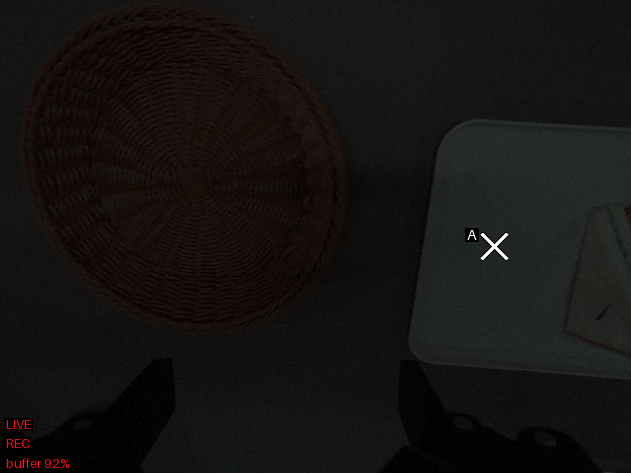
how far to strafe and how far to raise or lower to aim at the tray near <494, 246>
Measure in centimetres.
Right: 19.4 cm; up: 0.9 cm.
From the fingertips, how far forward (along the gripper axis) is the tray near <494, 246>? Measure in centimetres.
Roughly 23.0 cm.
